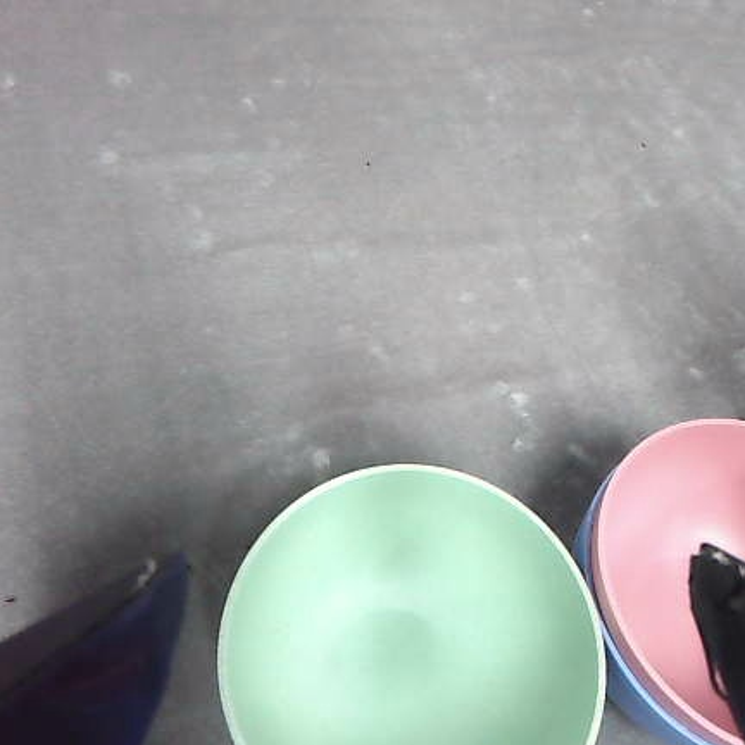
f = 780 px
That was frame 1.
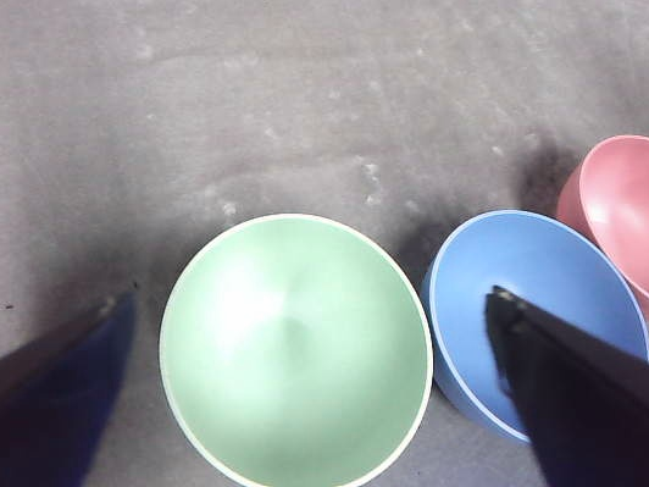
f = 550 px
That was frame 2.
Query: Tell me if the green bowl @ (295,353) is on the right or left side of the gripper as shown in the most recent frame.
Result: Left.
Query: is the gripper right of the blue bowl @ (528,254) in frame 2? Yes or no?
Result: No.
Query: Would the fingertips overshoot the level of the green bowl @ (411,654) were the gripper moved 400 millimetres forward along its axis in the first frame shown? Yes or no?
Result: Yes.
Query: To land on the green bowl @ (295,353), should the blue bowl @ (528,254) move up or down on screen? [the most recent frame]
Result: Down.
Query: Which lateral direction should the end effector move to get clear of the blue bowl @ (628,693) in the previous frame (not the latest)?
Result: Left.
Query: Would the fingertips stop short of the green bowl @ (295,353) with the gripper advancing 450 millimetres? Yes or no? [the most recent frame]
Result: No.
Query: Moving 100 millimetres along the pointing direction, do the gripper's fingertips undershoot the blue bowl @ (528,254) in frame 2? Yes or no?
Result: Yes.
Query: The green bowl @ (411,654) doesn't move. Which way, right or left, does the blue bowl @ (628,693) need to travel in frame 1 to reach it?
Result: Left.
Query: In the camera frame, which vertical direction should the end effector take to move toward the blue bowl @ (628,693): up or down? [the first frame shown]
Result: Down.
